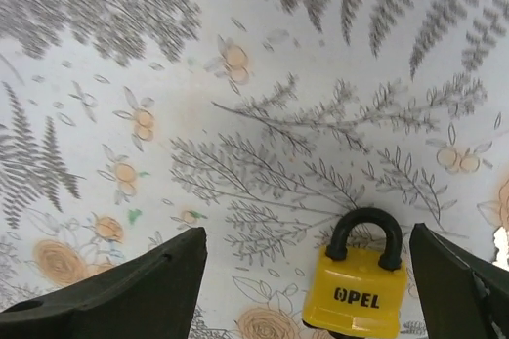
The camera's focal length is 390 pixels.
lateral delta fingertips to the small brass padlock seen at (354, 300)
2.1 centimeters right.
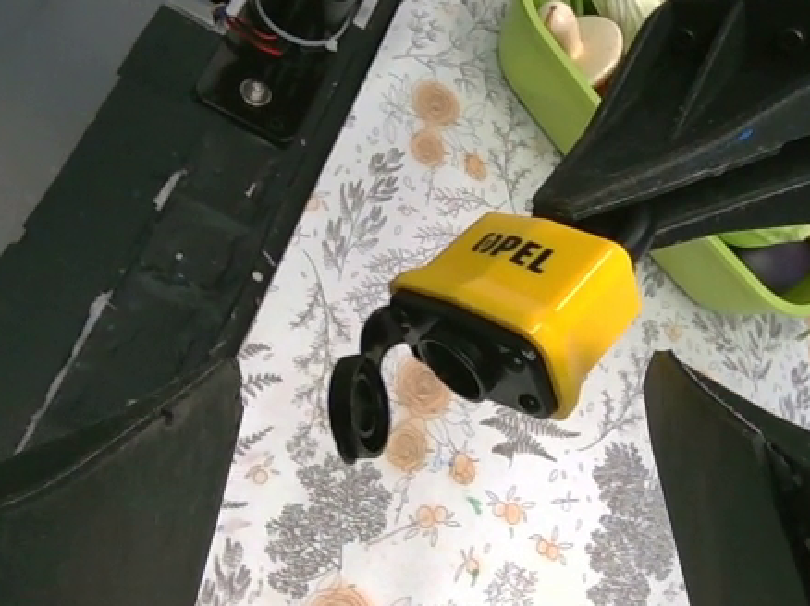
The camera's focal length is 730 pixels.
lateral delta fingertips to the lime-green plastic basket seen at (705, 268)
19.2 centimeters right.
